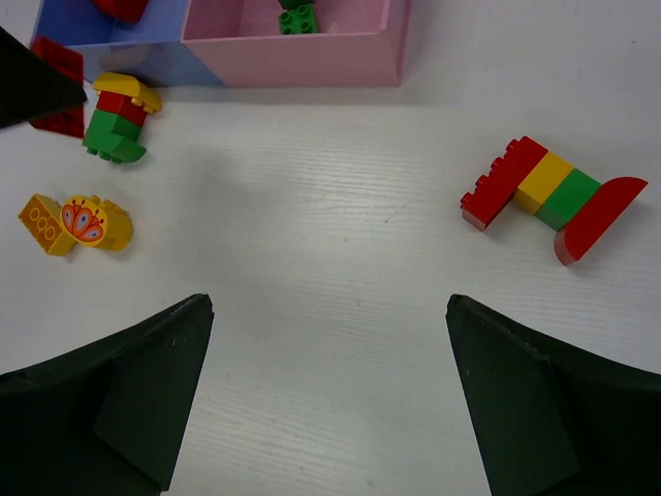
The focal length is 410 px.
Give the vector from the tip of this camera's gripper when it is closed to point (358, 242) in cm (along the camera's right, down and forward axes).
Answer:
(2.5, -2.4, 17.5)

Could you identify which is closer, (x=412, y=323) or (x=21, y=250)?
(x=412, y=323)

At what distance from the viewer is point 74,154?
1.418ft

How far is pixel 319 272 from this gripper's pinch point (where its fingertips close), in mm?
180

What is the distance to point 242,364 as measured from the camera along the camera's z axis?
337mm

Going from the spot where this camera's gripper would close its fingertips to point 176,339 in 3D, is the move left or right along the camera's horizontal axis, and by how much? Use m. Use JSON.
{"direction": "left", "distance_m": 0.044}

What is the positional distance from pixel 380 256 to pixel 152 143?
25.7cm

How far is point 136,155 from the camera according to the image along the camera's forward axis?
39.8cm

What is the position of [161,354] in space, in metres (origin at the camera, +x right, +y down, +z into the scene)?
(-0.044, 0.029, 0.108)

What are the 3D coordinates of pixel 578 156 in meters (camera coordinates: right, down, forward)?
(0.179, -0.064, 0.285)

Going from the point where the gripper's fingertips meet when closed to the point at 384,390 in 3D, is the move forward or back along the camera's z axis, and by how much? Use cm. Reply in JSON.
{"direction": "forward", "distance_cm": 15.1}

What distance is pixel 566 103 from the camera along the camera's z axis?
0.294m

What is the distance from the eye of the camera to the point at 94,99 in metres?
0.437

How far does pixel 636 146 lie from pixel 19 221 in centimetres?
57.6

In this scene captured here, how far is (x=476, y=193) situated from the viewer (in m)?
0.274

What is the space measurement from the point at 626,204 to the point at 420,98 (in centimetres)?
16.4

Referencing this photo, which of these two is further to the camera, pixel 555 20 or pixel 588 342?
pixel 555 20

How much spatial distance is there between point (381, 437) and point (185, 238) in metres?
0.238

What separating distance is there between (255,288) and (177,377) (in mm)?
226

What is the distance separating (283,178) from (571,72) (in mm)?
235

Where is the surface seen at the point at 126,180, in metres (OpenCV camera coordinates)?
(-0.201, -0.066, 0.405)

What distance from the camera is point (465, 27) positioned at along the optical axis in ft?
1.068

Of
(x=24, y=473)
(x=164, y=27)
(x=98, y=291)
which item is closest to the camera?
(x=24, y=473)

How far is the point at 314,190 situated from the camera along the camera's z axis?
342 millimetres

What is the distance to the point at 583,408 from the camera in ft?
0.224

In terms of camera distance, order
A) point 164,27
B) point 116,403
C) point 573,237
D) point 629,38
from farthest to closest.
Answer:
point 164,27 → point 629,38 → point 573,237 → point 116,403
